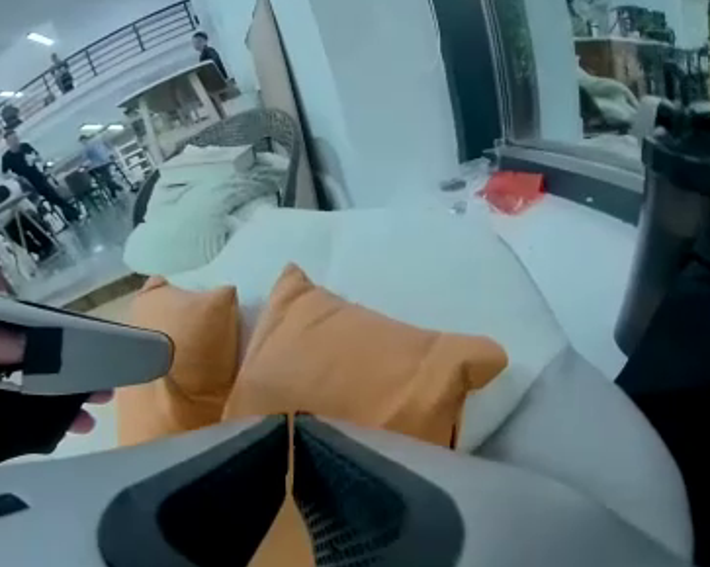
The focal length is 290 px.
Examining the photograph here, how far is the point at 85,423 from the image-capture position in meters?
0.10

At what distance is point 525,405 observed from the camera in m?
0.19

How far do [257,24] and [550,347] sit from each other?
1.15 m

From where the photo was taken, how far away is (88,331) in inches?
3.51

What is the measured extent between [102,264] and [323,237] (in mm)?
1854

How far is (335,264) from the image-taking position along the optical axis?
12.35 inches

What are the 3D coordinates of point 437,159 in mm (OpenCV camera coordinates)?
(187, -268, 621)

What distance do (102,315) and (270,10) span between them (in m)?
1.52

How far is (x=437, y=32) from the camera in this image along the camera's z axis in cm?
48.1

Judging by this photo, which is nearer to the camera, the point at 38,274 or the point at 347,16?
the point at 347,16

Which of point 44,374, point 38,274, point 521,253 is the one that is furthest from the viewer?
point 38,274

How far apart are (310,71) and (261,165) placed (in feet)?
0.87

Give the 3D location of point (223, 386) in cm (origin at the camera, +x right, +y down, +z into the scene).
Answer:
(-15.1, 12.5, 31.9)

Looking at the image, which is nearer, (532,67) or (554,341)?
(554,341)

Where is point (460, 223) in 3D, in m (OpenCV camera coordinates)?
(0.094, -0.052, 0.259)

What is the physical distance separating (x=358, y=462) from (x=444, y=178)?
0.67 m

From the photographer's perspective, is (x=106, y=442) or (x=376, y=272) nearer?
(x=376, y=272)

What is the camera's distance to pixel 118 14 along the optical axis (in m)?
3.12

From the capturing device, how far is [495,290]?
8.70 inches

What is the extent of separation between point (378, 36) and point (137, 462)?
65.1cm

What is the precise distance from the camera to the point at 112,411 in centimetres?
39.5

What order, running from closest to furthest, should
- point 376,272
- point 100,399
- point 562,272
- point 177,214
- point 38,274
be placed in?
point 100,399, point 376,272, point 562,272, point 177,214, point 38,274

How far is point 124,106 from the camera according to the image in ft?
3.70
